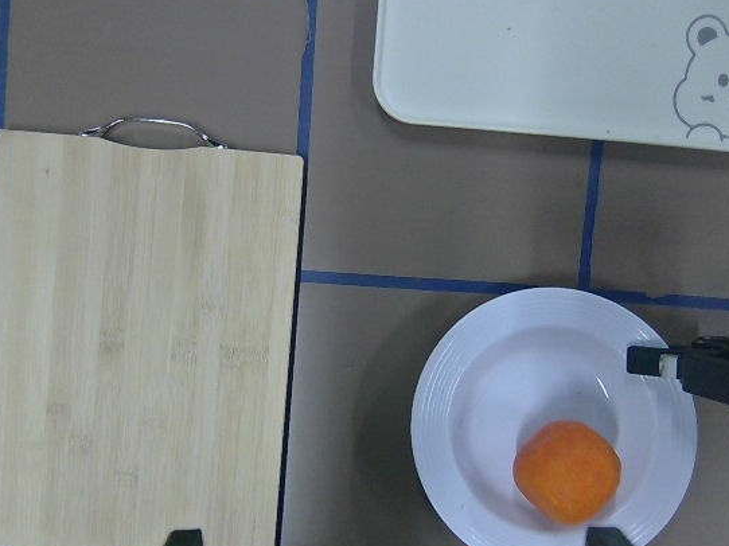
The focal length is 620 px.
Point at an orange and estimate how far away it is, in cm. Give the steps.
Position in the image: (568, 465)
Opposite edges: (533, 436), (603, 506)
Size in pixels = sqrt((603 - 533)^2 + (506 - 436)^2) = 99 px
Real size: about 7.4 cm
Depth = focal length * real size / size in pixels = 620 * 7.4 / 99 = 46.3 cm
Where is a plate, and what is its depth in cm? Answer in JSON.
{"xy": [534, 358], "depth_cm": 51.3}
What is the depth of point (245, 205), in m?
0.488
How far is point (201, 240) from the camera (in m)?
0.488
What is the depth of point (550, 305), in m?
0.490
